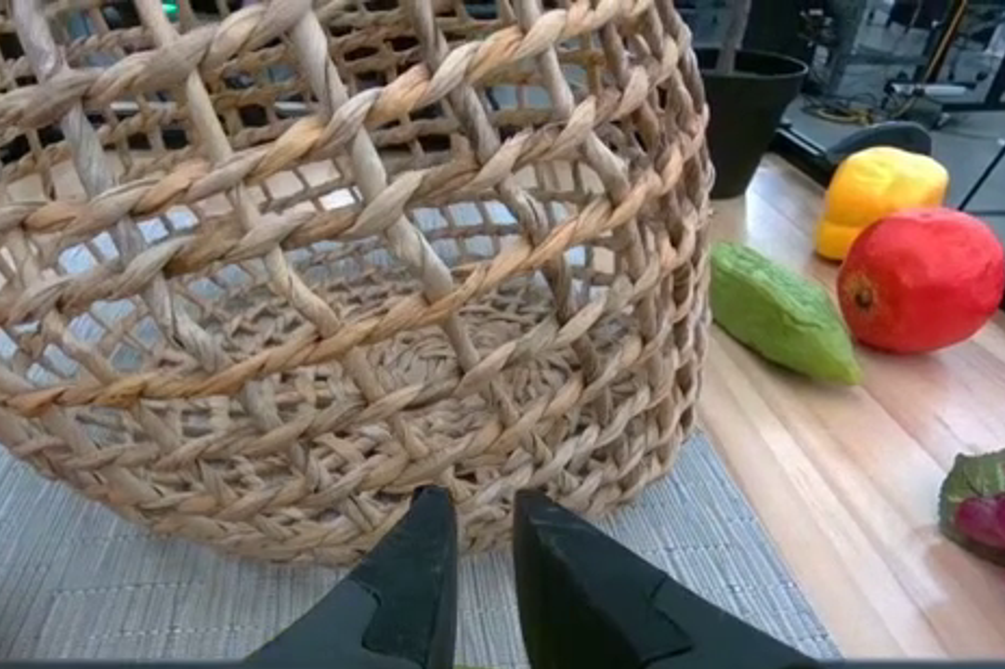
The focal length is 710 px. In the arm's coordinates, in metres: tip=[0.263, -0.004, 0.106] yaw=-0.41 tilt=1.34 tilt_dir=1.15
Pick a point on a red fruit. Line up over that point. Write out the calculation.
Red fruit: at (923, 271)
Going straight down, the gripper lands: below the picture
Offset right in the picture ≈ 0.244 m
Offset up in the picture ≈ 0.247 m
Picture right, in the arm's axes = (cos(yaw), sin(yaw)) = (cos(-0.41), sin(-0.41)) = (0.917, -0.399)
Picture up, in the arm's axes = (-sin(yaw), cos(yaw)) = (0.399, 0.917)
Move = offset right × picture right + offset up × picture up = 0.244 × (0.917, -0.399) + 0.247 × (0.399, 0.917) = (0.322, 0.129) m
Target = tip + move = (0.263, -0.004) + (0.322, 0.129) = (0.585, 0.125) m
Length of the move = √(0.322² + 0.129²) = 0.347 m
Lined up to begin with (within 0.02 m)? 0.347 ≥ 0.02, so no
